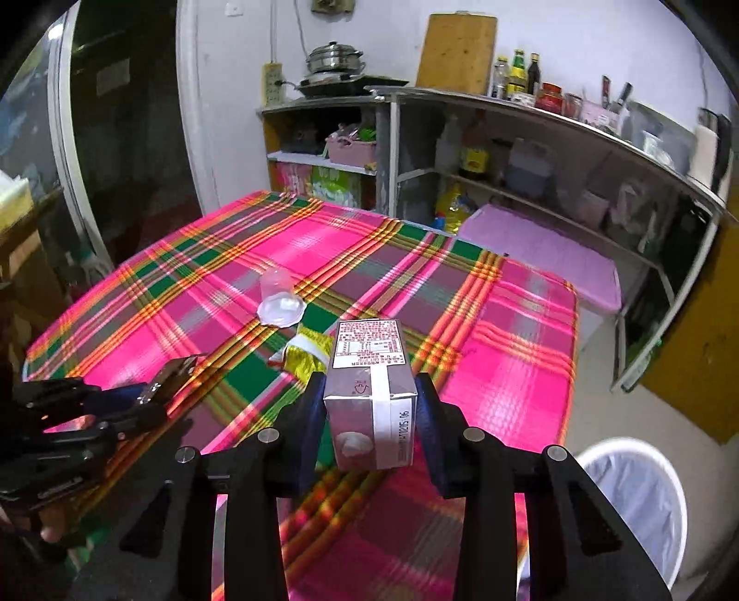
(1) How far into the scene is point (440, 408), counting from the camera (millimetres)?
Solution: 93 millimetres.
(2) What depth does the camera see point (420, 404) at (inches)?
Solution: 4.1 inches.
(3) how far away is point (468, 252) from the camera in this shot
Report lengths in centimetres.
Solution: 32.9 centimetres.
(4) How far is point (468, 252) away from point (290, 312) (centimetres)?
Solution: 22.0 centimetres.
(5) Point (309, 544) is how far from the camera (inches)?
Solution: 4.6 inches.
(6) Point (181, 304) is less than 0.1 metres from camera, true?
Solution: No.
